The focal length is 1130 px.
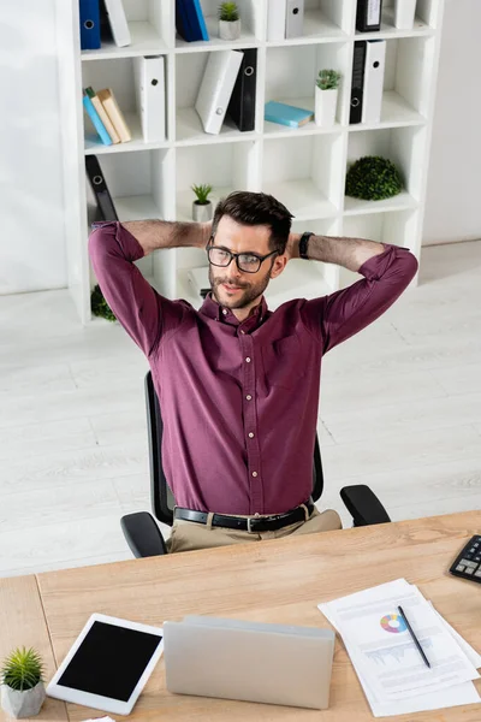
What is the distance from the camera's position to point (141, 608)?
2162mm

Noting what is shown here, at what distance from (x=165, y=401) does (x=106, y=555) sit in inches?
38.4

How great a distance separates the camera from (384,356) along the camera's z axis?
461cm

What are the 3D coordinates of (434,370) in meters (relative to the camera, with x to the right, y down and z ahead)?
(0.78, 0.04, 4.54)

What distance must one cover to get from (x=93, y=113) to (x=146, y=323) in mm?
1942

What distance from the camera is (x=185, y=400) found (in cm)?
267

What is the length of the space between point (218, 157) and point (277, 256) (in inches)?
91.5

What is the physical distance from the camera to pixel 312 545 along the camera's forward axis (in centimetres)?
234

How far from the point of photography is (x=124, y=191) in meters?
4.88

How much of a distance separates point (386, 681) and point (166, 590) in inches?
18.3

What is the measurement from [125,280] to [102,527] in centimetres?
124

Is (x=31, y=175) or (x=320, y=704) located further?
(x=31, y=175)

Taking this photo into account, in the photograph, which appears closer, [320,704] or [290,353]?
[320,704]

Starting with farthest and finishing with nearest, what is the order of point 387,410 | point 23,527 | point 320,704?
point 387,410 → point 23,527 → point 320,704

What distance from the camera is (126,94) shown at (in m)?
4.64

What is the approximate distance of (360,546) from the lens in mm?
2348

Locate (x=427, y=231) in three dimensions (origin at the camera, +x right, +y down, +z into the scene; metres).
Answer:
(0.91, -0.63, 5.46)

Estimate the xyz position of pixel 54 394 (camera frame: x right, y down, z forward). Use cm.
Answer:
(-70, 13, 427)

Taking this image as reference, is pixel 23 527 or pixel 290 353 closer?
pixel 290 353

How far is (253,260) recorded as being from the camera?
104 inches

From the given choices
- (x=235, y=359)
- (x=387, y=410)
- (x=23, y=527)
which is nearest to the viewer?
(x=235, y=359)

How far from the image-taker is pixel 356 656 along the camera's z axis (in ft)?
6.82

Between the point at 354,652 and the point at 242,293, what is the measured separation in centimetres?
92
